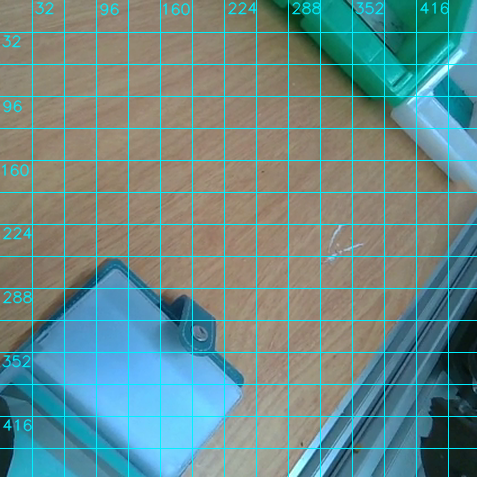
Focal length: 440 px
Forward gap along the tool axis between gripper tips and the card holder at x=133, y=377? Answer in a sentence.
The forward distance from the fingertips along the tool axis to the card holder at x=133, y=377 is 10.0 centimetres.

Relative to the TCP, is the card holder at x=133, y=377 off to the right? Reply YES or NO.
NO

